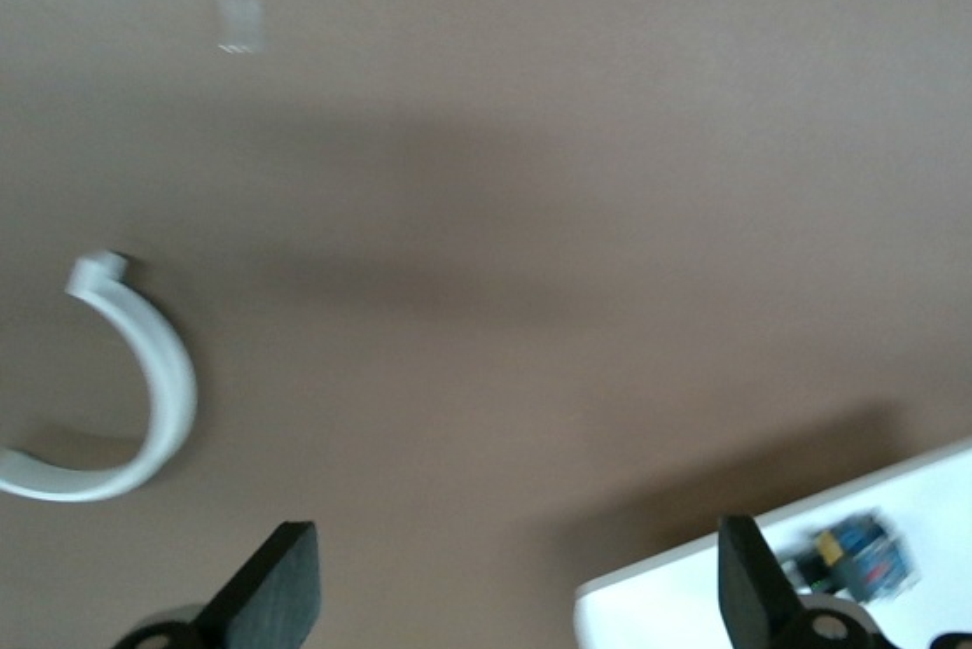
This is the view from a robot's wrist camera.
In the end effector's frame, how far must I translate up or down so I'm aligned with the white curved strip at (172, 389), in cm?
down by 3.3 cm
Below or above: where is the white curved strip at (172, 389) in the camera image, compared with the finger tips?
above
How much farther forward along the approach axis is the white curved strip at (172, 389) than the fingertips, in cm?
26.3 cm
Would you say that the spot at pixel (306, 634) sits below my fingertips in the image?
yes
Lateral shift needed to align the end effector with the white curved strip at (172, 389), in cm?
left by 24.1 cm
